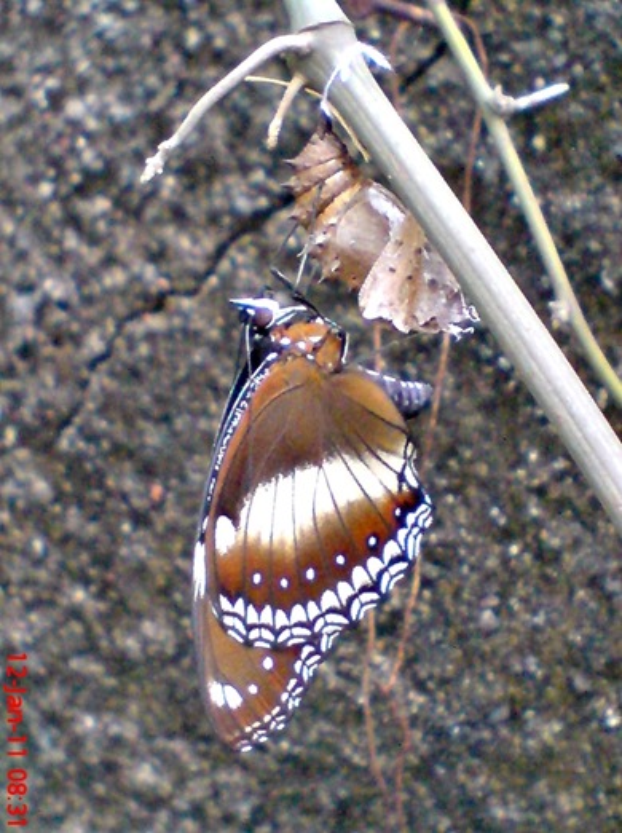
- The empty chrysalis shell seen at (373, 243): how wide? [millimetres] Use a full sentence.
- Width-wise, the empty chrysalis shell seen at (373, 243) comes in at 10 mm.
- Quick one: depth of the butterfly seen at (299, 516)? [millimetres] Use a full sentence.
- As far as I can tell, the butterfly seen at (299, 516) is 139 mm from the camera.
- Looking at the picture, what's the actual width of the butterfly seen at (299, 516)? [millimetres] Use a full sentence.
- A grasp on the butterfly seen at (299, 516) requires a jaw opening of about 23 mm.
